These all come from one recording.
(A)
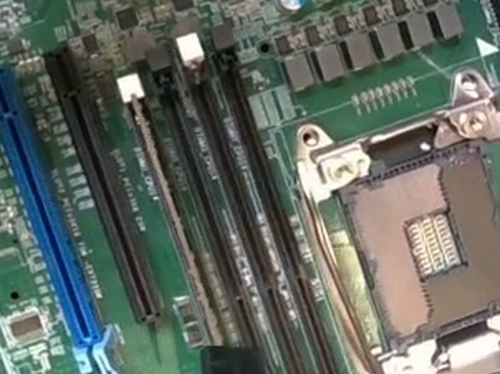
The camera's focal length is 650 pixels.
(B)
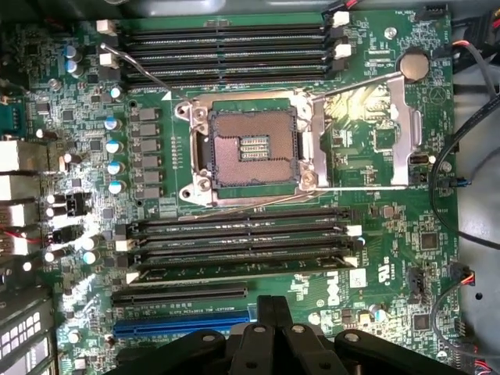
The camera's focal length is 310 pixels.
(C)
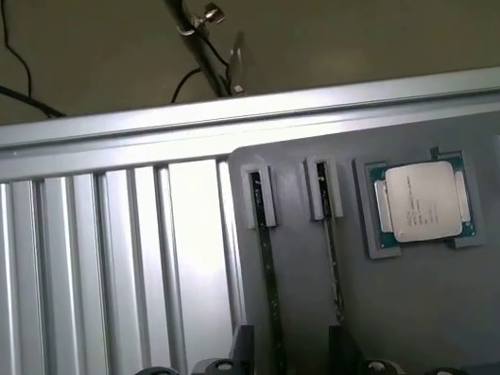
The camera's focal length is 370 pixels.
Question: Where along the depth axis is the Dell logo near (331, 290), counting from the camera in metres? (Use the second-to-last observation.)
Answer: Looks like 0.216m.

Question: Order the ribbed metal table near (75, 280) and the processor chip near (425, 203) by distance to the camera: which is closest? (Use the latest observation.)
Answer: Should be the processor chip.

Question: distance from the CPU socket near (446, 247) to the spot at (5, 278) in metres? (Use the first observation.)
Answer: About 0.146m.

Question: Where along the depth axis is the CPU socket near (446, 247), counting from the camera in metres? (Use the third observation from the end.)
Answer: Roughly 0.229m.

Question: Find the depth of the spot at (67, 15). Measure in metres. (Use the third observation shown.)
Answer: It's 1.187m away.

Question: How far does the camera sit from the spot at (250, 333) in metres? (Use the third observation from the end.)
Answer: Approximately 0.218m.

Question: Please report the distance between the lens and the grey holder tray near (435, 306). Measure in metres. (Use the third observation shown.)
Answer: The grey holder tray near (435, 306) sits about 0.206m away.

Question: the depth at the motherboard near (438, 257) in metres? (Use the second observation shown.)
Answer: Maybe 0.219m.

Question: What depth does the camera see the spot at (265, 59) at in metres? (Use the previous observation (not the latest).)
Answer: The depth is 0.206m.

